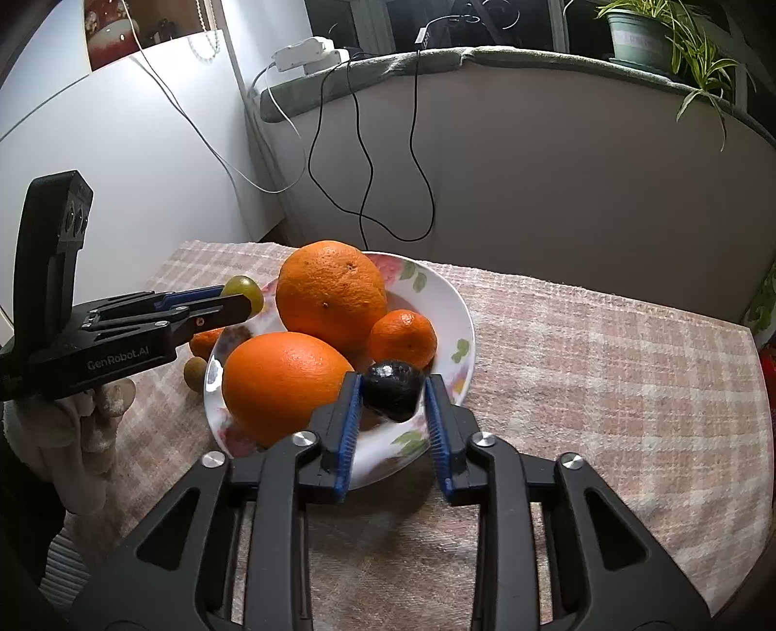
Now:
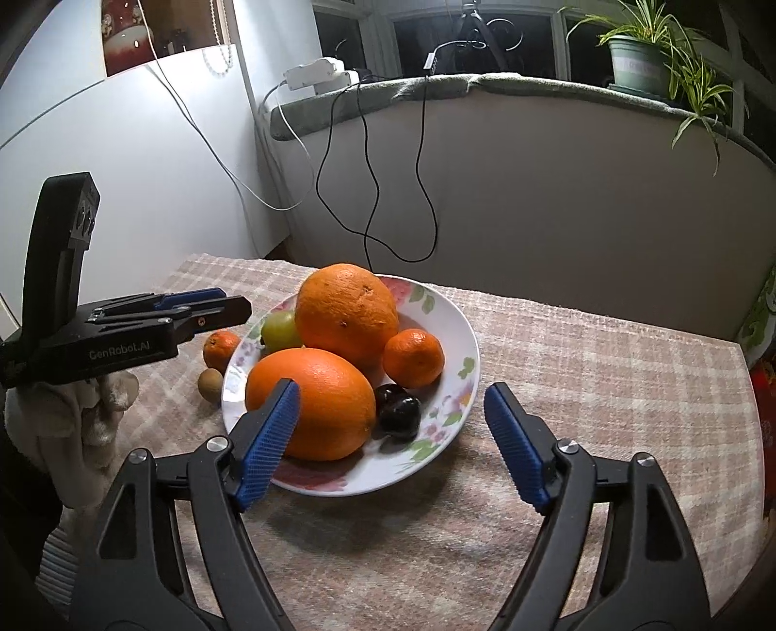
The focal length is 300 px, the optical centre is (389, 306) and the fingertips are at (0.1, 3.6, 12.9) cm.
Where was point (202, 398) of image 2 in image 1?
[189, 388]
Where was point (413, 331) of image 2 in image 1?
[401, 311]
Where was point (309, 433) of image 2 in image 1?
[286, 424]
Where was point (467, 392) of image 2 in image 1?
[461, 377]
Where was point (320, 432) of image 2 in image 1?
[298, 423]
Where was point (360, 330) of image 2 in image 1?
[343, 311]
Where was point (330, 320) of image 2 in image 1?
[310, 301]
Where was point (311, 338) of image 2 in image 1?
[292, 321]
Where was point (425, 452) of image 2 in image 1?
[414, 445]
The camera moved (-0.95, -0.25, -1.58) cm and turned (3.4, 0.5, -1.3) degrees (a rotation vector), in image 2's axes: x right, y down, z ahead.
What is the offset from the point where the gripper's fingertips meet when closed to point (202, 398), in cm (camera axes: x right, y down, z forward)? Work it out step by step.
Same point in image 1: (189, 388)
Lens distortion: too large to triangulate
Estimated depth ≈ 22.1 cm
Right of the camera ≈ -16.8 cm
Down from the camera ≈ 8.2 cm
From the fingertips = (right, down, depth) - fingertips = (-16.8, 8.2, 22.1) - (0.1, 3.6, 12.9) = (-16.9, 4.6, 9.2) cm
Would closing now pinch that exact spot? no
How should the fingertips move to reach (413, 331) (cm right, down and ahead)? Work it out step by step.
Same point in image 1: (401, 311)
Lens distortion: small
With the camera's turn undone = (401, 311) rotated by (-3.4, -0.5, 1.3) degrees = (398, 329)
Parallax in x = 398 - 413 = -15 px
Pixels from centre = 398 - 389 = 9 px
Depth = (focal length × move right - pixels from centre × move ahead) / parallax = (300 × (-0.95) - 9 × (-1.58)) / (-15) = (-285 - (-14.22)) / (-15) = -270.78 / (-15) = 18.1 cm
Right of the camera = (x - centre x) × depth / focal length = (413 - 389) × 18.1 / 300 = 1.4 cm
Down from the camera = (y - centre y) × depth / focal length = (331 - 306) × 18.1 / 300 = 1.5 cm
From the fingertips = (right, down, depth) - fingertips = (1.4, 1.5, 18.1) - (0.1, 3.6, 12.9) = (1.3, -2.1, 5.2) cm
Would closing now pinch that exact spot? no
